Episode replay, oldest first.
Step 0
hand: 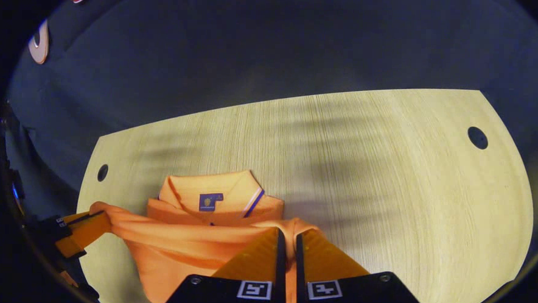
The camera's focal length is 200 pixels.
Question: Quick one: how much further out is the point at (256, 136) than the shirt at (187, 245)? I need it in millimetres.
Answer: about 141 mm

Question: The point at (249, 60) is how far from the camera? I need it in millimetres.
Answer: about 257 mm

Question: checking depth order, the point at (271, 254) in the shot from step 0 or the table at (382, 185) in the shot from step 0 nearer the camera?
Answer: the point at (271, 254) in the shot from step 0

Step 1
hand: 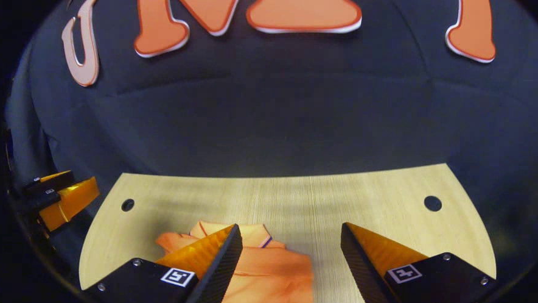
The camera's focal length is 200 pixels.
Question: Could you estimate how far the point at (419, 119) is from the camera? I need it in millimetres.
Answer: about 302 mm

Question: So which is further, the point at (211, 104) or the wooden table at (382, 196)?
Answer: the wooden table at (382, 196)

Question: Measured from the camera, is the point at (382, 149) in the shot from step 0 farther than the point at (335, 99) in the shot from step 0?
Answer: no

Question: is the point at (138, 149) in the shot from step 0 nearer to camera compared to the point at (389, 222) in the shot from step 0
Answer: no

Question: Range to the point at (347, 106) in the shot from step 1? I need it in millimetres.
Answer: about 311 mm

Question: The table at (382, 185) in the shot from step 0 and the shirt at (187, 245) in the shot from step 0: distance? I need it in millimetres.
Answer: about 253 mm

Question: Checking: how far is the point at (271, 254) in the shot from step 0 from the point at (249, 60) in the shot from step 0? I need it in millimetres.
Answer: about 270 mm

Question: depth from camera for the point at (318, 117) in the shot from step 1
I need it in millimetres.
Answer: about 337 mm

